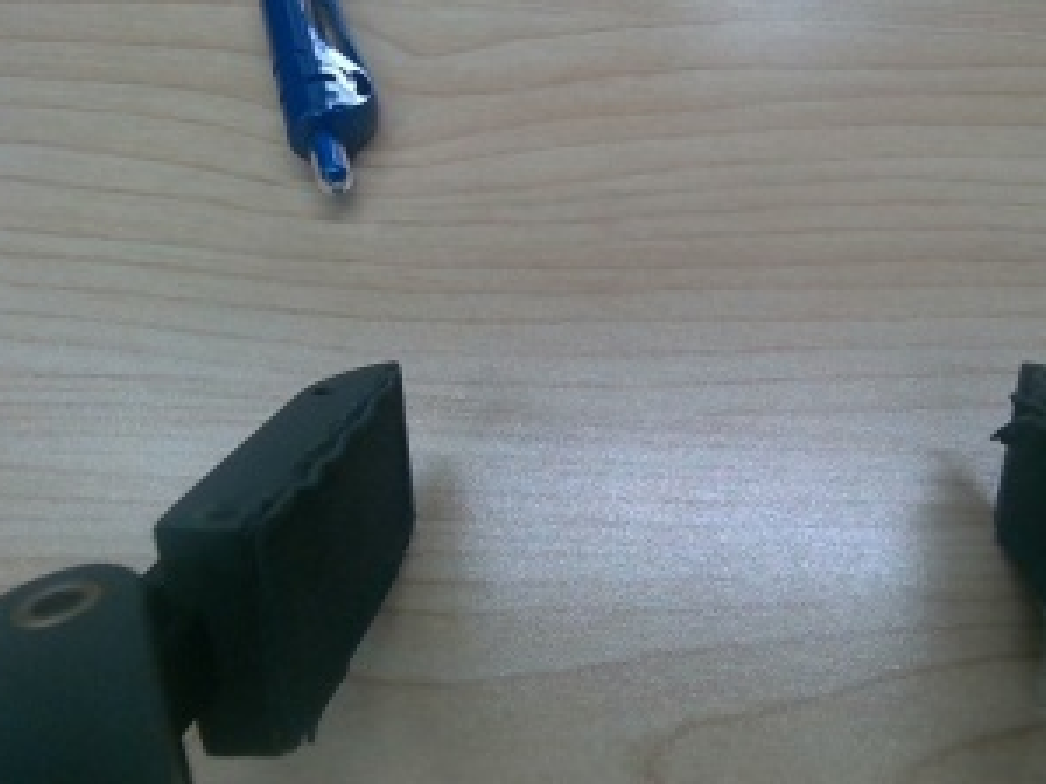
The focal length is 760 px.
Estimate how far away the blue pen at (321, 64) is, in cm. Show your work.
Real size: about 1.4 cm
Endpoints: (278, 73), (357, 57)
Apparent size = sqrt((357 - 278)^2 + (73 - 57)^2) = 81 px
Distance from the camera = focal length * real size / apparent size = 760 * 1.4 / 81 = 13.1 cm
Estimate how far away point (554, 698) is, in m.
0.093
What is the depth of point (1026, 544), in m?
0.090
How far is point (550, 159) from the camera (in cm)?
13.6
